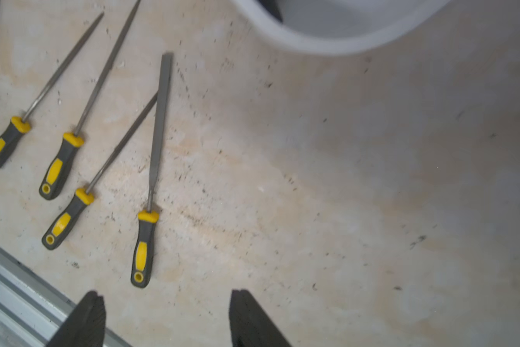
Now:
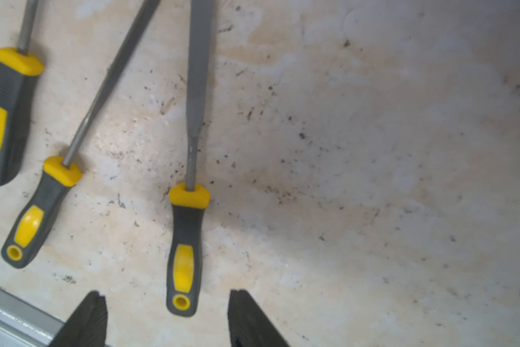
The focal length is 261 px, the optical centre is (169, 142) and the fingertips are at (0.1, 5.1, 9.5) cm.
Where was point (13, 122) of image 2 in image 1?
[64, 168]
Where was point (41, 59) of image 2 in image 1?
[83, 139]
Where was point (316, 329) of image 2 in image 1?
[215, 306]
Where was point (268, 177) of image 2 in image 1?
[188, 210]
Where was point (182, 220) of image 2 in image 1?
[143, 229]
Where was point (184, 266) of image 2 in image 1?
[141, 255]
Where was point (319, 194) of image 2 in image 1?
[212, 222]
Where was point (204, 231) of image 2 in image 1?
[156, 238]
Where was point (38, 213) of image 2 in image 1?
[67, 217]
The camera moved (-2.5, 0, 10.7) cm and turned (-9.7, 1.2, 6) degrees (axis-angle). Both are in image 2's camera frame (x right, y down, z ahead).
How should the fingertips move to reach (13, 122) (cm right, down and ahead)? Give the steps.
In image 1: (64, 168)
Lens distortion: small
Corrected for the turn = (64, 168) rotated by (9.7, -1.2, -6) degrees = (59, 135)
Shift in x = 59 - 13 = 46 px
Pixels from centre = 59 - 169 = -110 px
Depth = (focal length * move right - pixels from centre * move ahead) / shift = (261 * (-2.5) - (-110) * 10.7) / 46 = (-652.5 - (-1177)) / 46 = 524.5 / 46 = 11.4 cm
Right of the camera = (x - centre x) * depth / focal length = (13 - 169) * 11.4 / 261 = -6.8 cm
Down from the camera = (y - centre y) * depth / focal length = (122 - 142) * 11.4 / 261 = -0.9 cm
From the fingertips = (right, down, depth) - fingertips = (-6.8, -0.9, 11.4) - (0.1, 5.1, 9.5) = (-6.9, -6.0, 1.9) cm
Is that point where the fingertips would close? no
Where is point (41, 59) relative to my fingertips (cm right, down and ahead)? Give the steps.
In image 1: (83, 139)
Lens distortion: small, but non-square pixels can throw off triangulation
Estimated depth ≈ 10.9 cm
Right of the camera ≈ -5.3 cm
Down from the camera ≈ -3.2 cm
From the fingertips = (right, down, depth) - fingertips = (-5.3, -3.2, 10.9) - (0.1, 5.1, 9.5) = (-5.4, -8.3, 1.4) cm
Is that point where the fingertips would close? no
